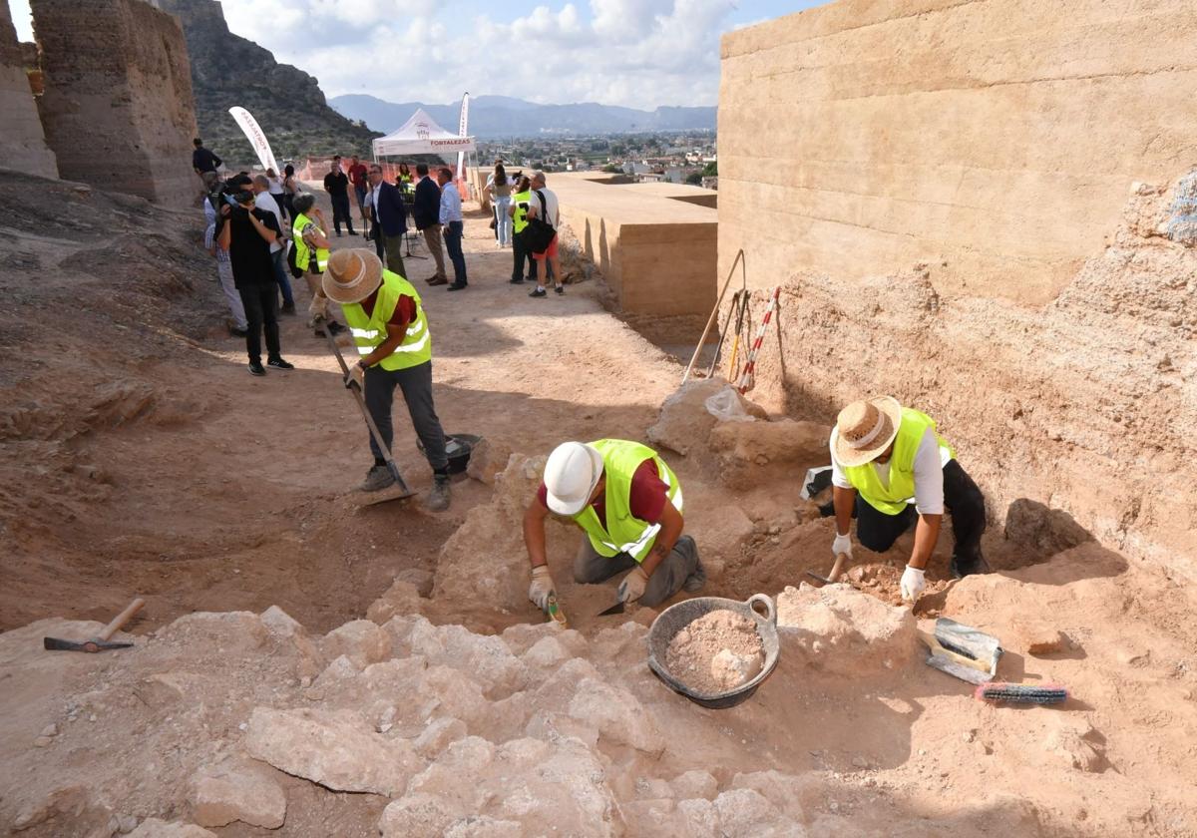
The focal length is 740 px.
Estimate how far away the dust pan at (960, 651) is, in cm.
296.9
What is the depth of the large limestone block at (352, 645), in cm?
277.1
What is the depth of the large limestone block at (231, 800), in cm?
184.1
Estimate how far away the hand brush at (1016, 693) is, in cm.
272.3
